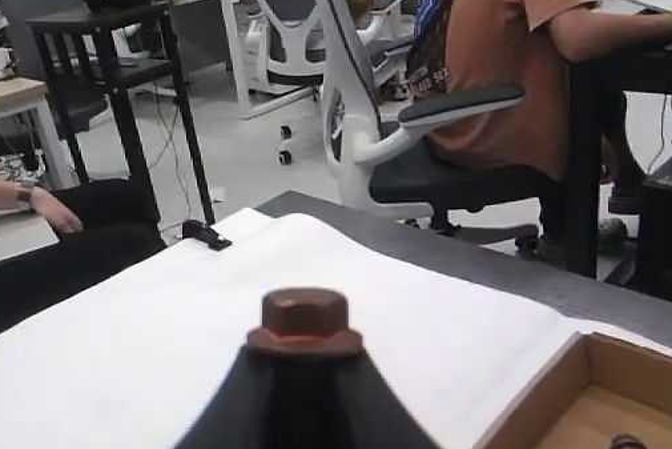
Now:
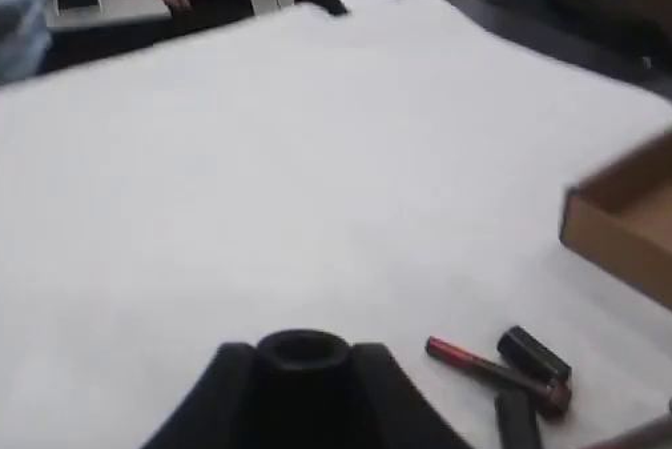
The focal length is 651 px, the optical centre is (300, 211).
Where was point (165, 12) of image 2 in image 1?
[54, 242]
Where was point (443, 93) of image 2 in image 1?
hidden
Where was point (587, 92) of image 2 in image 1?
[472, 309]
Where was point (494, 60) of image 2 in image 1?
[376, 282]
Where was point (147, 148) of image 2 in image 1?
out of view
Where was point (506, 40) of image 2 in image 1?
[385, 254]
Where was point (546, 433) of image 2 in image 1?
out of view
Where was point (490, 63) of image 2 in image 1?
[373, 286]
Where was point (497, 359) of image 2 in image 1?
out of view
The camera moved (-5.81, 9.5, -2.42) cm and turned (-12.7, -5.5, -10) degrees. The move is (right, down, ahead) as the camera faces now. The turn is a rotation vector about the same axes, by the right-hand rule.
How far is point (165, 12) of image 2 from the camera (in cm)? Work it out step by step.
In image 1: (54, 242)
Lens distortion: small
Corrected for the turn = (54, 242) rotated by (12.7, 5.5, 10) degrees = (130, 61)
Shift in y = 61 − 12 = 49 px
Pixels from centre = 61 − 211 = -150 px
Depth = (focal length × move down − pixels from centre × move ahead) / shift = (651 × 9.5 − (-150) × (-2.42)) / 49 = (6184.5 − 363) / 49 = 5821.5 / 49 = 118.8 cm
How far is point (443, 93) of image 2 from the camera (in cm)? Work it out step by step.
In image 1: hidden, so can't triangulate
Depth ≈ 59.5 cm
